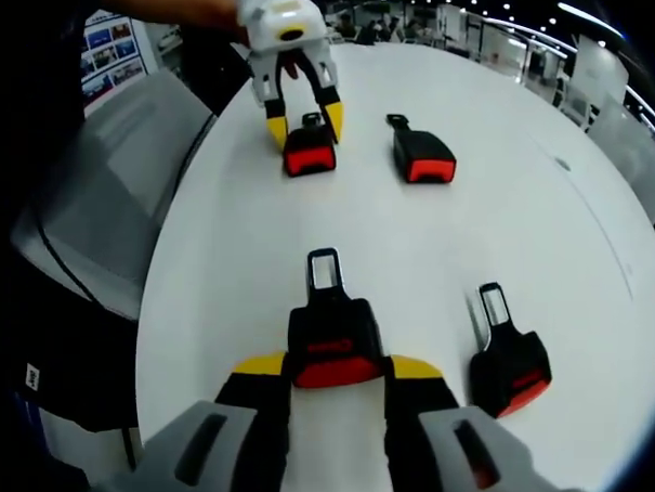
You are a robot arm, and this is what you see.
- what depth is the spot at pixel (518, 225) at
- approximately 15.9 centimetres
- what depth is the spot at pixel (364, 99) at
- approximately 33.6 centimetres
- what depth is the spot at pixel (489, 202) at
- approximately 17.7 centimetres
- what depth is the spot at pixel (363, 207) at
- approximately 18.8 centimetres
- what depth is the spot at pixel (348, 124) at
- approximately 28.0 centimetres
